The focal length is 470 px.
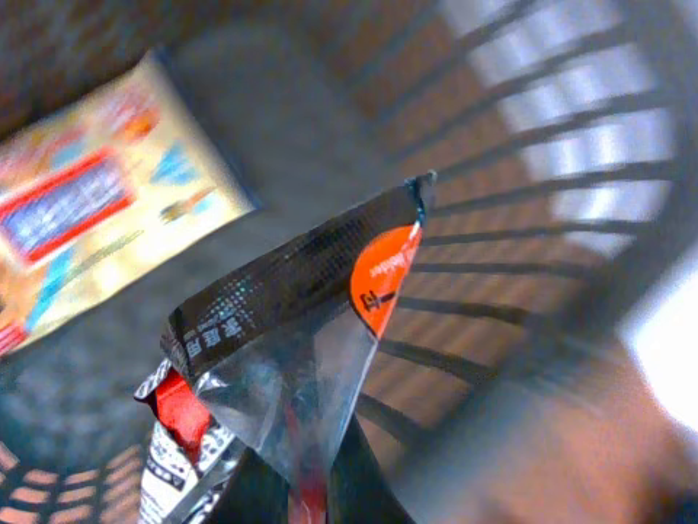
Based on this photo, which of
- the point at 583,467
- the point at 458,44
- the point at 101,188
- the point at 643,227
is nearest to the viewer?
the point at 643,227

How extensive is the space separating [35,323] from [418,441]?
236mm

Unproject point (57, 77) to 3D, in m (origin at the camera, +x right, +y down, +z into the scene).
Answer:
(-0.176, -0.111, 0.271)

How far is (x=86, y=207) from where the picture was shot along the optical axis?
0.275 m

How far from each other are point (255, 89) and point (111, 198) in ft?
0.435

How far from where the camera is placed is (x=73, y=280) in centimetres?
27.9

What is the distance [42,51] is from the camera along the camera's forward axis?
0.246 meters

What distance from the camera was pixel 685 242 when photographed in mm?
229

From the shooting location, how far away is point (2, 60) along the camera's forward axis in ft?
0.764

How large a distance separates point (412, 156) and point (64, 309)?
0.275 m

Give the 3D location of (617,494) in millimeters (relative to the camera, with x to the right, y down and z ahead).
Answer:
(278, 241, 509)

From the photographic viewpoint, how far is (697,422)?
1.799 feet

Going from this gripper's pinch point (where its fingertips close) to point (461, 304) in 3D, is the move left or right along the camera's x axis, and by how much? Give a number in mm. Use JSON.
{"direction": "right", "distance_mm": 72}

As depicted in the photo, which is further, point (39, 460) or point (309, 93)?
point (309, 93)

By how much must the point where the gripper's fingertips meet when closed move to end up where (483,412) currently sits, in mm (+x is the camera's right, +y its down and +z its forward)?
(64, 29, 108)

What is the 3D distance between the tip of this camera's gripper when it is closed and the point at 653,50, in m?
0.242

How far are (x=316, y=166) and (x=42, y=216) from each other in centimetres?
18.8

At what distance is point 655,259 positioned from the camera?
0.231 metres

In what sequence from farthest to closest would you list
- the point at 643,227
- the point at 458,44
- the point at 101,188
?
the point at 458,44
the point at 101,188
the point at 643,227

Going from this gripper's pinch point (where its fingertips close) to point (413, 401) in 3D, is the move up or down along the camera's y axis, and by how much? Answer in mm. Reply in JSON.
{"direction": "down", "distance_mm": 32}

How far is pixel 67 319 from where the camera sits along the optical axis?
0.283 m

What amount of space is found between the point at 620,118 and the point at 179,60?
0.275 metres

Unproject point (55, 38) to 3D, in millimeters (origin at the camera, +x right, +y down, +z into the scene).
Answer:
(-160, -122, 244)

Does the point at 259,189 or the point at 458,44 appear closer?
the point at 458,44

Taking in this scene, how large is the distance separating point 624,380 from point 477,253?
12.29 inches

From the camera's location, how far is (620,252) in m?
0.247

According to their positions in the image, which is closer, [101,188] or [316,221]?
[101,188]
